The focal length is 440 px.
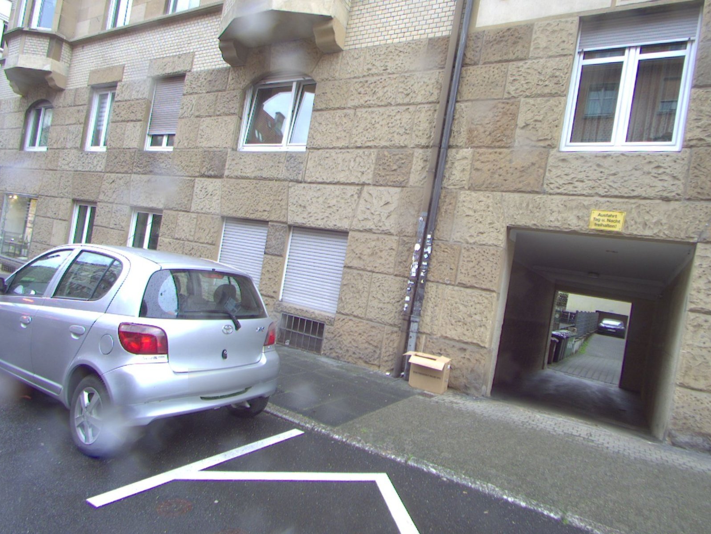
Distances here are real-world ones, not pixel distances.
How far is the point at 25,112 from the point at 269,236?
40.1 ft

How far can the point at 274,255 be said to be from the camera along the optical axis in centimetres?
844

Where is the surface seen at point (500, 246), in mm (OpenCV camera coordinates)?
(2059, -278, 6157)

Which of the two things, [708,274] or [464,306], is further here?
[464,306]

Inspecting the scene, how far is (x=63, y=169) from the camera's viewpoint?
13.3m

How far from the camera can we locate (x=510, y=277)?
6.67 meters

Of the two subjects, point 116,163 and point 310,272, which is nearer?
point 310,272

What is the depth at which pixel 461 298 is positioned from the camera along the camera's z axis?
20.8ft

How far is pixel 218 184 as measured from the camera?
31.2 feet

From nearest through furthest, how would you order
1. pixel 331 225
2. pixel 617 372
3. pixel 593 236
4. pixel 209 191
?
1. pixel 593 236
2. pixel 331 225
3. pixel 209 191
4. pixel 617 372

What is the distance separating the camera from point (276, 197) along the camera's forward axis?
28.1 feet

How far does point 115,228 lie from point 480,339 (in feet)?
31.9

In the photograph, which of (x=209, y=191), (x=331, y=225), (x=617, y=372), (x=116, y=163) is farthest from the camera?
(x=617, y=372)

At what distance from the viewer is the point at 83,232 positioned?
13.3 meters

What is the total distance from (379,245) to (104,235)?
829 centimetres

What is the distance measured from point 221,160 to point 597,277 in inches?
346

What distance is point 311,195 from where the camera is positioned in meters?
8.07

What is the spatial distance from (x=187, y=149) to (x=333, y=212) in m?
4.56

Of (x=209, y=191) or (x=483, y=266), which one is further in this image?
(x=209, y=191)

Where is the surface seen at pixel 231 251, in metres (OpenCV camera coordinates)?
(-2.58, -0.31, 9.27)

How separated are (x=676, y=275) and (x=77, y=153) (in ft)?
48.8

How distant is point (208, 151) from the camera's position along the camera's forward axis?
385 inches

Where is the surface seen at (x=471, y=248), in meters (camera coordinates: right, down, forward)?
(1.70, -0.27, 6.38)
